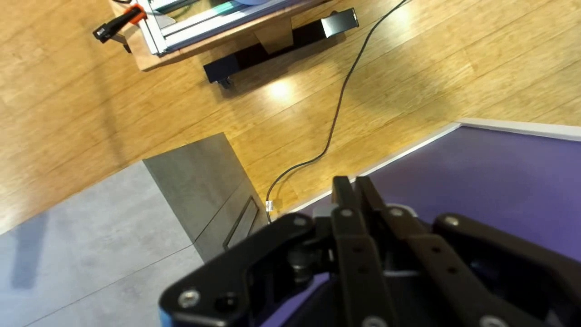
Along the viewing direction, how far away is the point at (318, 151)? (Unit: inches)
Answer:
58.5 inches or so.
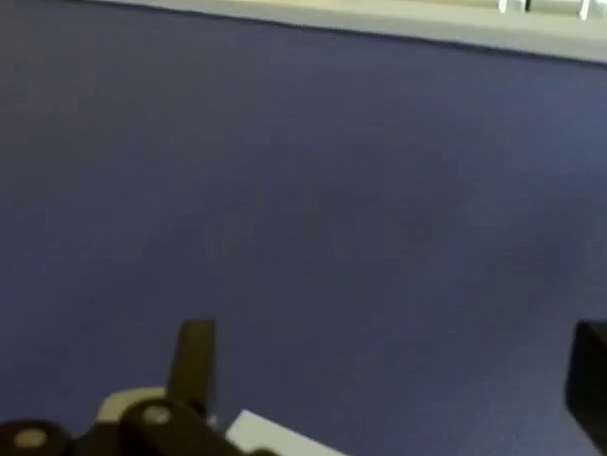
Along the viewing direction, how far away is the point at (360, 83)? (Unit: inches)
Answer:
20.3 inches or so.
